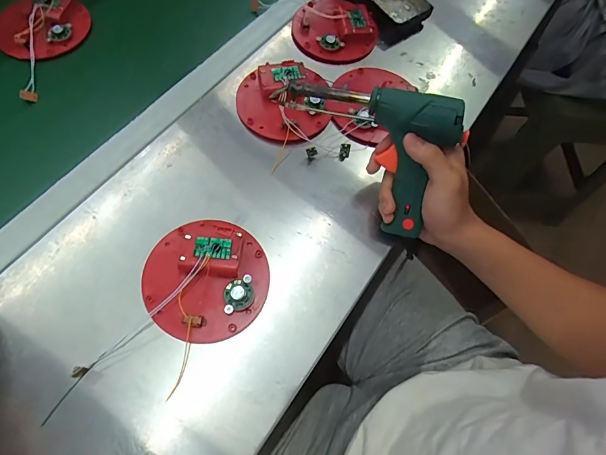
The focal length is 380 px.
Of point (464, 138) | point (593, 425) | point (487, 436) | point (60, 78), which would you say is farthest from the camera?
point (60, 78)

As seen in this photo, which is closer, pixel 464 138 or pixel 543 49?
pixel 464 138

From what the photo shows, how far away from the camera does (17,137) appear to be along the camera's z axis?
50.1 cm

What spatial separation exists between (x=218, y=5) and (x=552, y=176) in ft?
3.919

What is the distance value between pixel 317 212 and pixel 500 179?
0.953 metres

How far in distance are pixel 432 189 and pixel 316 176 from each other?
135mm

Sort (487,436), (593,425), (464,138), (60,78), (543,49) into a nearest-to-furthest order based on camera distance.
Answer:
(593,425) < (487,436) < (464,138) < (60,78) < (543,49)

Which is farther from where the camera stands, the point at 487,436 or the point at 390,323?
the point at 390,323

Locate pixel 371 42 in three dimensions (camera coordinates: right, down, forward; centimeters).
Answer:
(9.6, -26.0, 53.3)

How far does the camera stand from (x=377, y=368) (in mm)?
531

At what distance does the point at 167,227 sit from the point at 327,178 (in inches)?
7.40

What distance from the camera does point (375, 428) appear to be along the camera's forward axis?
42.0cm

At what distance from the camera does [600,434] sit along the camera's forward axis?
25.1 cm

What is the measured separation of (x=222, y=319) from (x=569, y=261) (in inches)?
77.52

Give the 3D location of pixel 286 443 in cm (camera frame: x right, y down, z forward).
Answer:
(-1.9, 25.2, 45.0)

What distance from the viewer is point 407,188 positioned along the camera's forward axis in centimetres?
39.3

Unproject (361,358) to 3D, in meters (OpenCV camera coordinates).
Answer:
(0.083, 0.185, 0.547)

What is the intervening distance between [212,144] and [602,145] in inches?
42.27

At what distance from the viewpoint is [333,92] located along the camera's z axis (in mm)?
380

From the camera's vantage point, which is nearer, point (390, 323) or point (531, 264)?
point (531, 264)

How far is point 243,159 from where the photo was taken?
0.443m

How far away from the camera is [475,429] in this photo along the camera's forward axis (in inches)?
13.67

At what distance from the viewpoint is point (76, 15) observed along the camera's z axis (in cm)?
52.0
